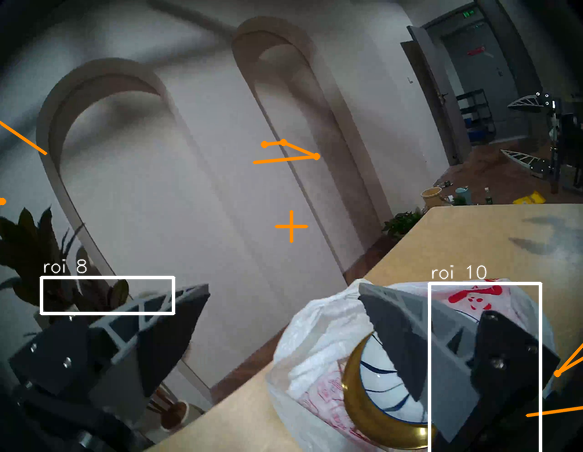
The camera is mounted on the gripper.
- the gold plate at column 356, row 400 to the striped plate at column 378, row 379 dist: 4.7 cm.
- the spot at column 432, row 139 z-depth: 287.9 cm.
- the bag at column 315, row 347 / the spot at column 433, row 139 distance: 351.3 cm.
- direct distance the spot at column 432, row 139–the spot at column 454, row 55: 328.8 cm.
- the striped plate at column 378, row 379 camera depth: 30.9 cm.
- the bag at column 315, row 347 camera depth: 39.1 cm.
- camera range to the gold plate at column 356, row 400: 29.2 cm.
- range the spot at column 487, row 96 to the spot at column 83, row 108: 667.5 cm.
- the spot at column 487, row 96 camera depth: 385.5 cm.
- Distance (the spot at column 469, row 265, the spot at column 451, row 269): 3.8 cm.
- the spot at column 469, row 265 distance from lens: 43.9 cm.
